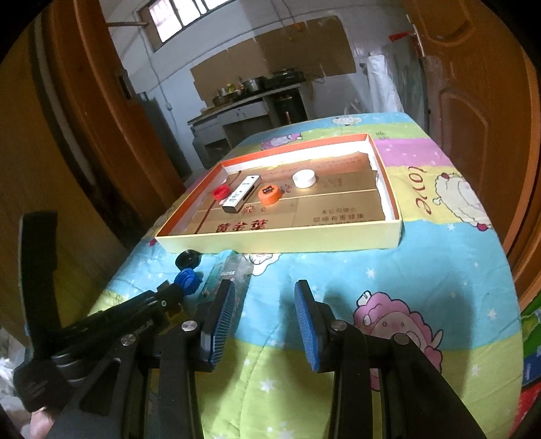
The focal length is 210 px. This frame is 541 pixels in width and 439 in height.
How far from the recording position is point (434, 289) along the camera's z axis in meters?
0.12

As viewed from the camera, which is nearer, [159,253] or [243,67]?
[159,253]

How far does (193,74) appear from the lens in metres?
2.01

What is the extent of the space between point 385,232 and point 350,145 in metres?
0.22

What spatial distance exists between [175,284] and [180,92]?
2884 mm

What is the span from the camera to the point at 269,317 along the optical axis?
0.516 feet

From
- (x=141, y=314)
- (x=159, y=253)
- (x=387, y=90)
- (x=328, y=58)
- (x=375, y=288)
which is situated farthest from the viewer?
(x=328, y=58)

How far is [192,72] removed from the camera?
6.552ft

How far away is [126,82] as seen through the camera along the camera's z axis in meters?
0.30

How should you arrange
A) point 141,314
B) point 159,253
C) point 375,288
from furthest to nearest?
point 159,253 > point 375,288 > point 141,314

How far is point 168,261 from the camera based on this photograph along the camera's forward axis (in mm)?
266

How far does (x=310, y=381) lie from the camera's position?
106mm

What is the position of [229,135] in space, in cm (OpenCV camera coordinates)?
(-40.3, -84.7, 195.7)

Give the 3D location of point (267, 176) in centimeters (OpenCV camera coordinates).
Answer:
(-0.6, -7.4, 35.7)

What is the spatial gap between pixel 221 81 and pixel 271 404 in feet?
8.66

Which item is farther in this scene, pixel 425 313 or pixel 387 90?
pixel 387 90

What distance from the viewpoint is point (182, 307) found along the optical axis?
0.19m

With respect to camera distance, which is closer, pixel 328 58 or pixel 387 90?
pixel 387 90

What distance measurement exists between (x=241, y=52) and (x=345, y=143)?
2238mm

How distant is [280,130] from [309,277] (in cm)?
56.6

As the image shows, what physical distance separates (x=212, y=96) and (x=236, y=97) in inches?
28.87

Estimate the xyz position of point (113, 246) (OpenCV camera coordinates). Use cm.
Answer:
(-29.3, 4.6, 31.2)

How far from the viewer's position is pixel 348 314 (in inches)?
5.41
